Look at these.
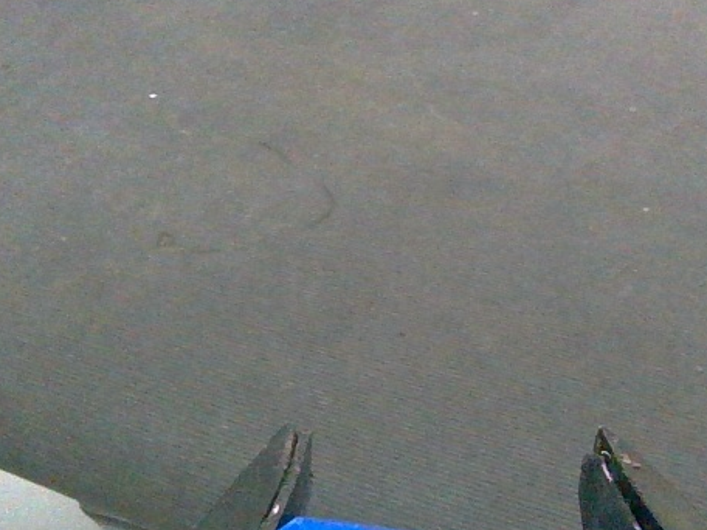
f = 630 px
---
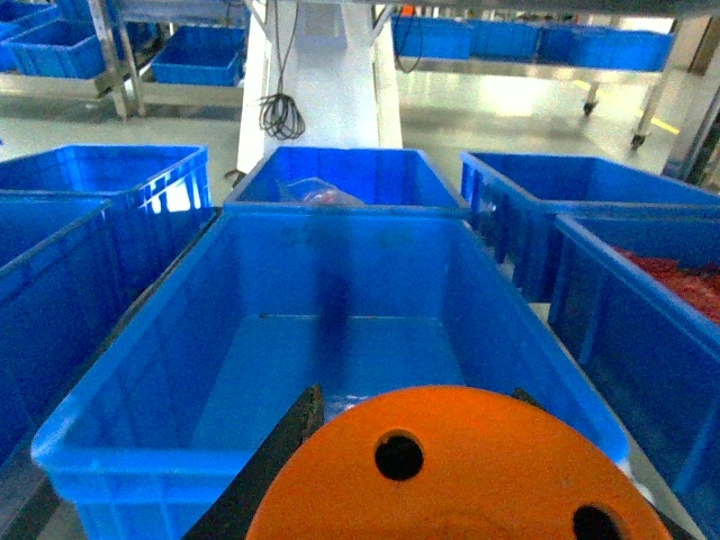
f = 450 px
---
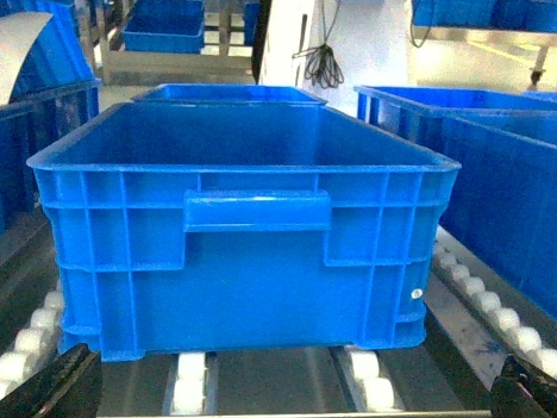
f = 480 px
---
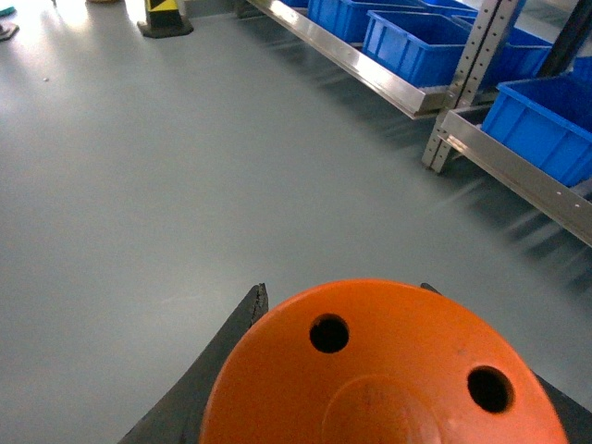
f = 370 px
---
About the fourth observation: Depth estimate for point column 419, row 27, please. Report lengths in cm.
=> Approx. 168.9 cm.
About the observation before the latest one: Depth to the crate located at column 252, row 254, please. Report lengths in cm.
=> Approx. 36.0 cm.
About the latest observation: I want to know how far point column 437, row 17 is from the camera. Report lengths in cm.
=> Approx. 170.2 cm.
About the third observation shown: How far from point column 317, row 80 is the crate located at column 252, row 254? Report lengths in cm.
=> Approx. 122.0 cm.
